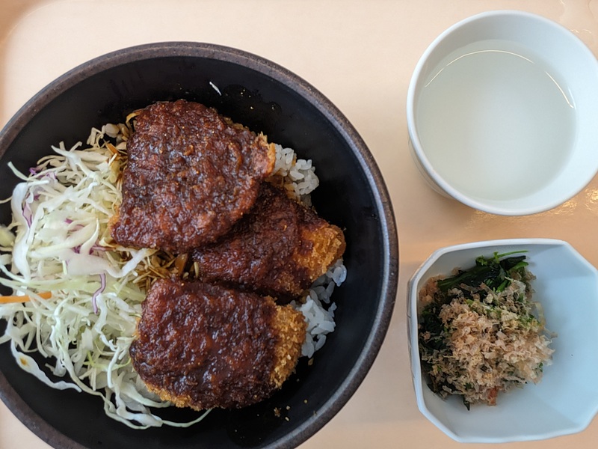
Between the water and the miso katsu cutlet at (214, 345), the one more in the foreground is the miso katsu cutlet.
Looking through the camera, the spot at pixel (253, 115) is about 31 centimetres away.
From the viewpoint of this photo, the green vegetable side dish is 32 centimetres away.
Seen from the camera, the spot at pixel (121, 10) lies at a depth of 34 centimetres.
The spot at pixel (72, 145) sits 31 centimetres from the camera.
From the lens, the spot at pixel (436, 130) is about 33 centimetres away.
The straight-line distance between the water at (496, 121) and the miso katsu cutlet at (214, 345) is 17 centimetres.
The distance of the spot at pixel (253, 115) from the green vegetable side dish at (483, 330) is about 15 centimetres.
